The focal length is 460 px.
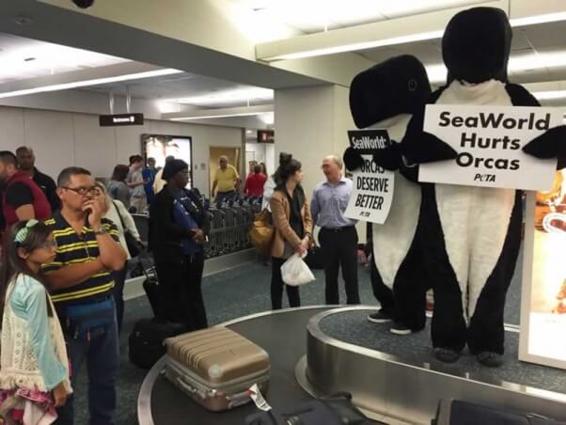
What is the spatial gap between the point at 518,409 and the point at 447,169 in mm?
881

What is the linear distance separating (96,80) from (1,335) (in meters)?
6.25

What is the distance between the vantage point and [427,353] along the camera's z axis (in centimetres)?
194

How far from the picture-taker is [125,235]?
361 centimetres

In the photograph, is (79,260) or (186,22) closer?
(79,260)

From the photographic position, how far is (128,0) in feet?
12.4

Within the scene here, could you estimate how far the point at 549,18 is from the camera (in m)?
3.82

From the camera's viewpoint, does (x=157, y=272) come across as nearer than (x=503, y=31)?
No

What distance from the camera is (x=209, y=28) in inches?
181

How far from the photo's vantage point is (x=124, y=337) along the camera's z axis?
401 centimetres

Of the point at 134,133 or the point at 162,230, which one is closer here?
the point at 162,230

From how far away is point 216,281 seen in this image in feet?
19.5

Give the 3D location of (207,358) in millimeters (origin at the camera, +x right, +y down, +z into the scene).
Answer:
(-322, 623, 1967)

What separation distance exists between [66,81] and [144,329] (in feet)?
19.5

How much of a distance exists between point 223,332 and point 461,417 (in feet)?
3.91

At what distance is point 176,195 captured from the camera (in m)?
3.66

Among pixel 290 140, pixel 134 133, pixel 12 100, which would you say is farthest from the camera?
pixel 134 133

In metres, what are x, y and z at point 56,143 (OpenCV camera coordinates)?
(-5.43, -1.66, 11.09)

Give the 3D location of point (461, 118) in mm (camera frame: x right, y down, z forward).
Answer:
(687, -364, 1779)

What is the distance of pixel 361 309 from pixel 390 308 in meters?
0.35

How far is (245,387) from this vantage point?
1943mm

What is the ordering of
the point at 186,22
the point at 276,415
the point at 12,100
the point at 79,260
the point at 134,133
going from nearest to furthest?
the point at 276,415, the point at 79,260, the point at 186,22, the point at 12,100, the point at 134,133

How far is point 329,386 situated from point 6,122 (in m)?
10.7
